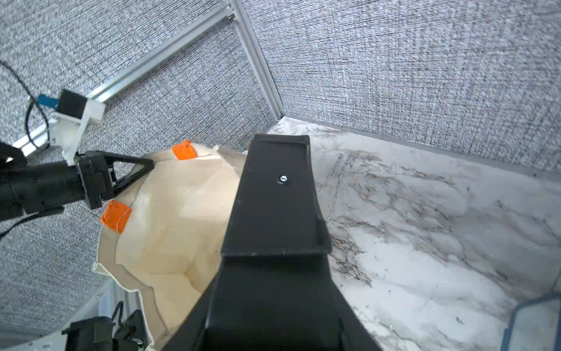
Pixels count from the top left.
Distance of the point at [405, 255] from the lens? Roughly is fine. About 14 inches.
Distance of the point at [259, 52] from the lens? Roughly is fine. About 27 inches.
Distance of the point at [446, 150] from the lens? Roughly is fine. About 17 inches.
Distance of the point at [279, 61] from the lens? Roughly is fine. About 26 inches.
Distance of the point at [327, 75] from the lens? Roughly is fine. About 22 inches.
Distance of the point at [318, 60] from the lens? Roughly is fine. About 22 inches.
